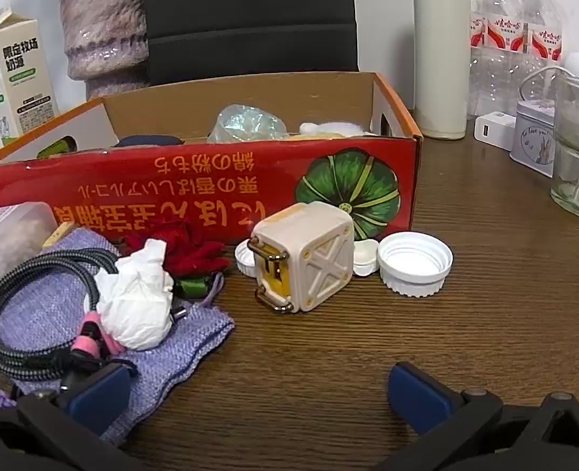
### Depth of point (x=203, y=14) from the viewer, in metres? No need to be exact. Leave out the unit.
0.42

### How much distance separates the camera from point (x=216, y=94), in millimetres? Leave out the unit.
417

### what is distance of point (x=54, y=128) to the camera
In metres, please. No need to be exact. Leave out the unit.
0.35

